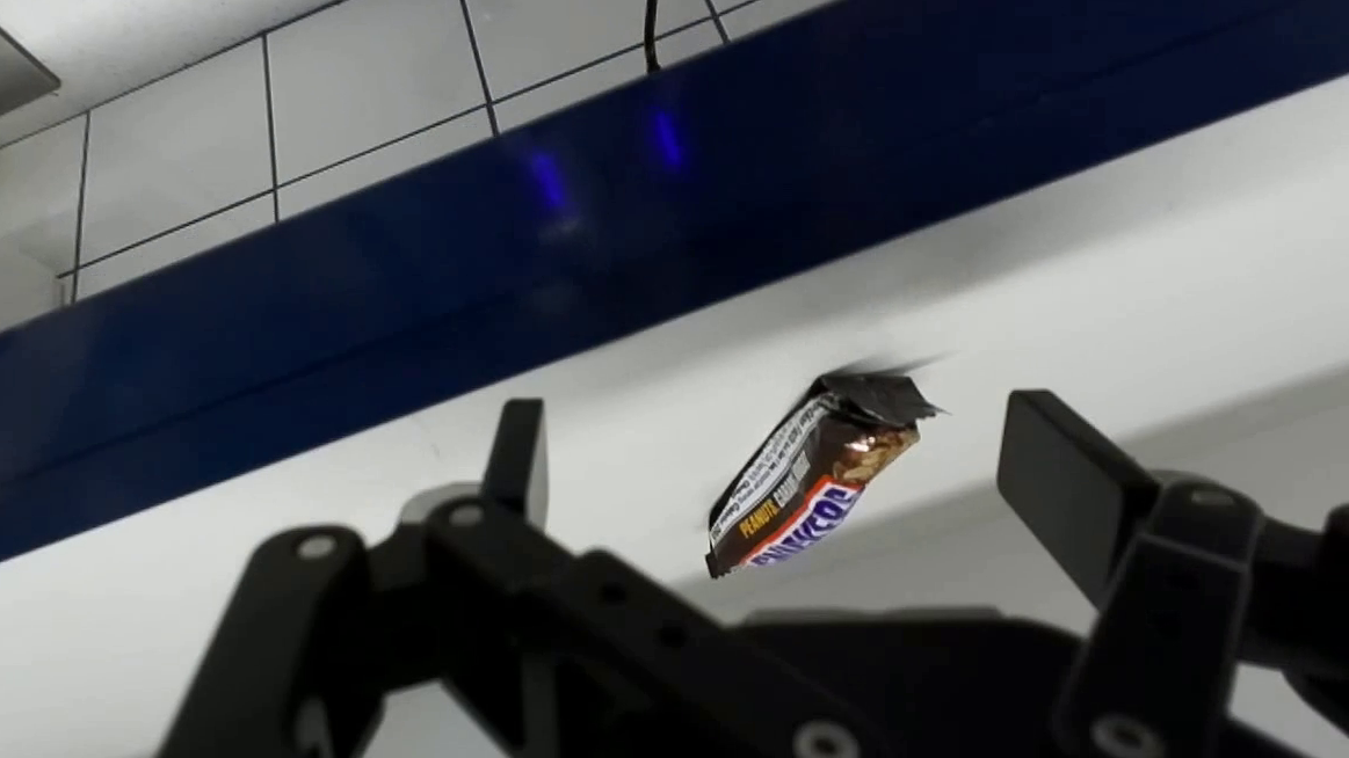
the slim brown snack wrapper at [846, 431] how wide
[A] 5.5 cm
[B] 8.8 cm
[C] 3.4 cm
C

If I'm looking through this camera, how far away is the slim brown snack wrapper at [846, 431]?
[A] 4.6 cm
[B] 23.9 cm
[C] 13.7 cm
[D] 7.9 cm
B

